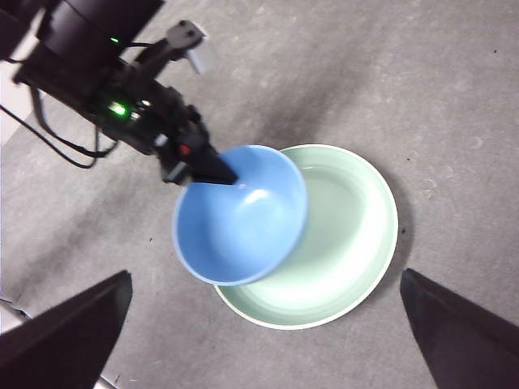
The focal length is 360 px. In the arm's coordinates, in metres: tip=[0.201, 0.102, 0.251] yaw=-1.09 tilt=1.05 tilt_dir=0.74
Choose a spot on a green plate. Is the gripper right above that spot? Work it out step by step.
Green plate: at (339, 261)
Where the gripper would land: (382, 384)
Offset right in the image ≈ -0.020 m
Offset up in the image ≈ 0.106 m
Image right, in the arm's axes = (cos(yaw), sin(yaw)) = (cos(-1.09), sin(-1.09)) = (0.462, -0.887)
Image up, in the arm's axes = (-sin(yaw), cos(yaw)) = (0.887, 0.462)
Move = offset right · image right + offset up · image up = -0.020 · (0.462, -0.887) + 0.106 · (0.887, 0.462) = (0.085, 0.067) m
Target = tip + move = (0.201, 0.102) + (0.085, 0.067) = (0.286, 0.169) m
Length of the move = √(0.085² + 0.067²) = 0.108 m
Lined up (within 0.02 m)? 0.108 ≥ 0.02, so no
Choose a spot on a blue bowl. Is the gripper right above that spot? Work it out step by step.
Blue bowl: at (235, 231)
Where the gripper would land: (382, 384)
Offset right in the image ≈ -0.121 m
Offset up in the image ≈ 0.145 m
Image right, in the arm's axes = (cos(yaw), sin(yaw)) = (cos(-1.09), sin(-1.09)) = (0.462, -0.887)
Image up, in the arm's axes = (-sin(yaw), cos(yaw)) = (0.887, 0.462)
Move = offset right · image right + offset up · image up = -0.121 · (0.462, -0.887) + 0.145 · (0.887, 0.462) = (0.073, 0.174) m
Target = tip + move = (0.201, 0.102) + (0.073, 0.174) = (0.274, 0.276) m
Length of the move = √(0.073² + 0.174²) = 0.189 m
Lined up (within 0.02 m)? 0.189 ≥ 0.02, so no
